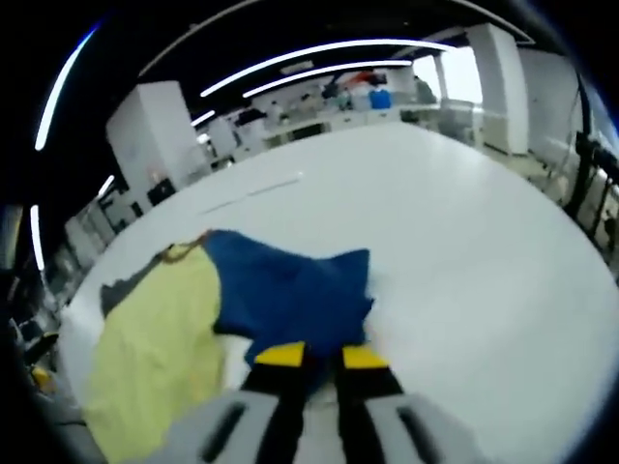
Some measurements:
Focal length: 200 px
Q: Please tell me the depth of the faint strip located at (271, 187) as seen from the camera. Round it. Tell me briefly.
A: 0.39 m from the camera.
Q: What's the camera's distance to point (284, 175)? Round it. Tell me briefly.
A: Approximately 0.42 m.
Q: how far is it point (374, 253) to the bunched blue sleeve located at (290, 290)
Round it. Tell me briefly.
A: About 0.08 m.
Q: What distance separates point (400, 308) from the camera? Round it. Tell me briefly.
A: Looks like 0.14 m.
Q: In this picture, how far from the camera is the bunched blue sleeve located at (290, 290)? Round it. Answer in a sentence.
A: It's 0.15 m away.
